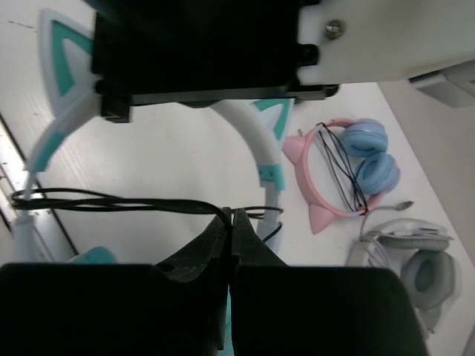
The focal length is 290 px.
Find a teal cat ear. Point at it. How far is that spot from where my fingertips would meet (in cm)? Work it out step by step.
Where the fingertips would meet: at (232, 213), depth ≈ 14.9 cm
Teal cat ear: at (64, 40), depth ≈ 14.3 cm
Ahead = object depth - fingertip depth = 14.3 - 14.9 = -0.6 cm
Right of the fingertips ≈ -8.3 cm
Down from the fingertips ≈ -8.6 cm
Straight-line distance = √(ahead² + right² + down²) = √((-0.6)² + (-8.3)² + (-8.6)²) = 12.0 cm
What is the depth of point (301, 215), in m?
0.481
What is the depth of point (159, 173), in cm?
38.6
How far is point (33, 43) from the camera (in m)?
0.349
